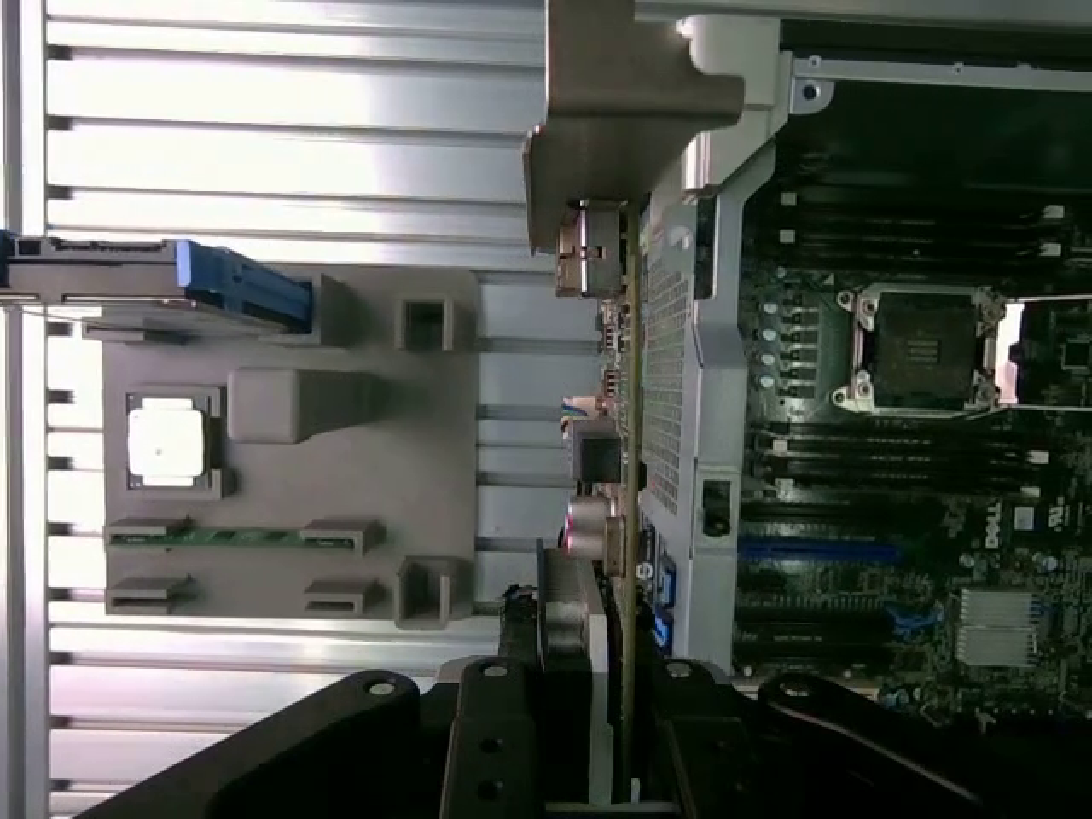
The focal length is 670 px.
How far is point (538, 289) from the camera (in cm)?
39.7
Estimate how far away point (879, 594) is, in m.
0.390
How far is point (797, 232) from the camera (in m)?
0.373
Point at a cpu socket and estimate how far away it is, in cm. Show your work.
Position in the image: (923, 336)
Edges: (851, 346), (993, 355)
Size in the image = √((993 - 851)² + (355 - 346)²) = 142 px
Real size ≈ 8.2 cm
Distance from the camera = focal length · real size / size in the image = 670 · 8.2 / 142 = 38.7 cm
